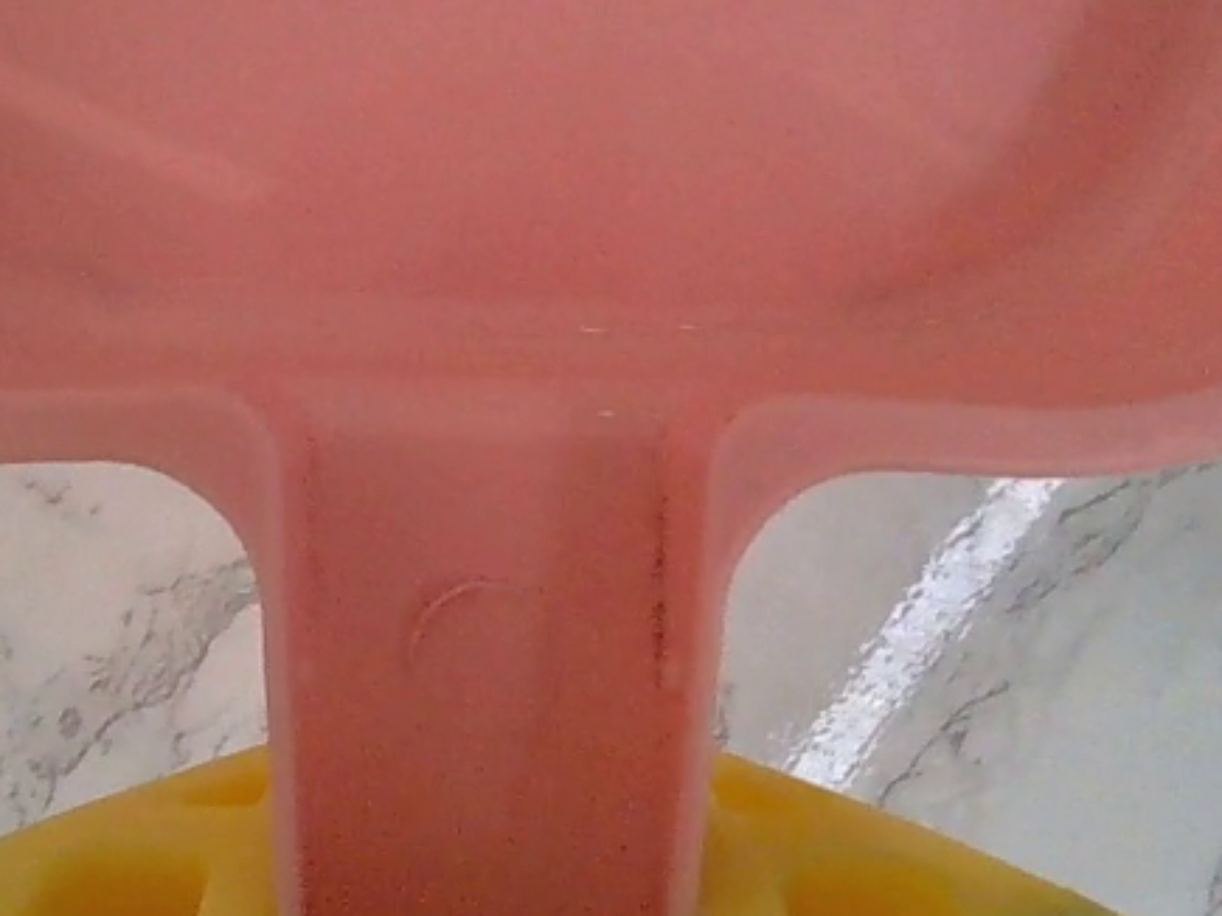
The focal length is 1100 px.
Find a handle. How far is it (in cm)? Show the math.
Location: (493, 647)
Endpoints: (273, 767), (706, 767)
Size in pixels = 706 - 273 = 433 px
True size: about 2.6 cm
Depth = focal length * true size / size in pixels = 1100 * 2.6 / 433 = 6.6 cm
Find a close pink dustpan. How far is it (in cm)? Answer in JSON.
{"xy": [504, 184], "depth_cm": 9.0}
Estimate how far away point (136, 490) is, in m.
0.187
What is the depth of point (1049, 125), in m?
0.088
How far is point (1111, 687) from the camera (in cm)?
18.5
